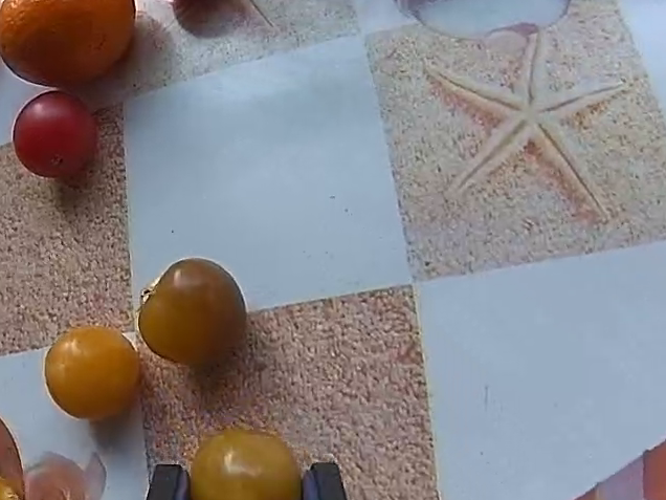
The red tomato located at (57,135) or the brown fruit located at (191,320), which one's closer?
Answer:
That would be the brown fruit.
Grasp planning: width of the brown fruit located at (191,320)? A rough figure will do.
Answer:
Approximately 2 cm.
